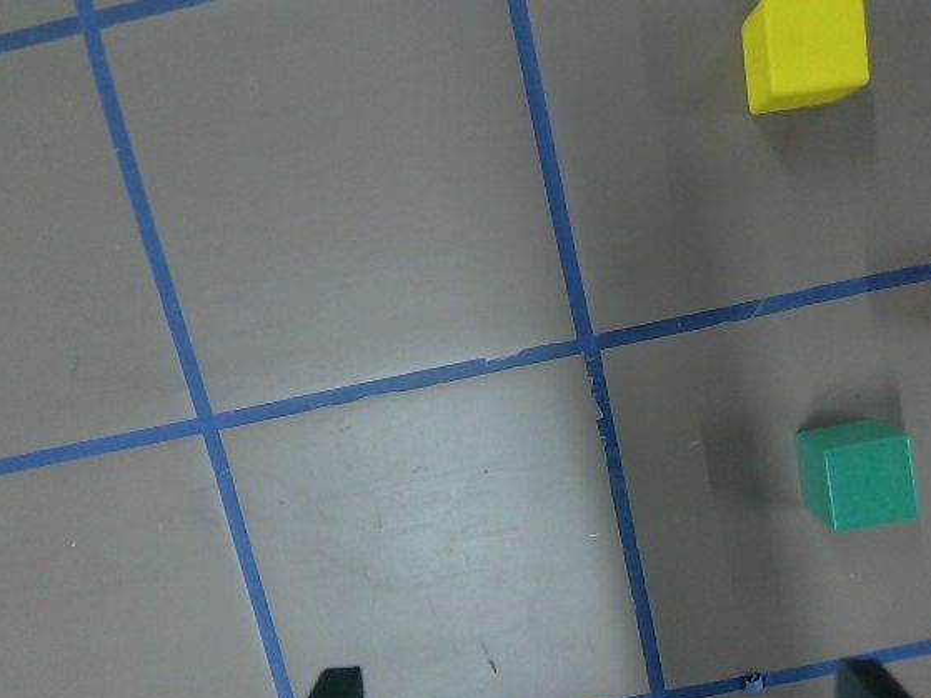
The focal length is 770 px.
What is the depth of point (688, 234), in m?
0.457
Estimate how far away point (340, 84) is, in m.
0.445
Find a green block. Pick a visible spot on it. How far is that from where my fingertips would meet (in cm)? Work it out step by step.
Where the fingertips would meet: at (593, 679), depth ≈ 16.0 cm
Green block: at (856, 465), depth ≈ 43.0 cm
Forward = object depth − fingertip depth = 43.0 − 16.0 = 27.0 cm
Right of the fingertips ≈ 16.7 cm
Down from the fingertips ≈ -2.1 cm
Distance = √(forward² + right² + down²) = √(27.0² + 16.7² + (-2.1)²) = 31.8 cm
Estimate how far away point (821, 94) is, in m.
0.408
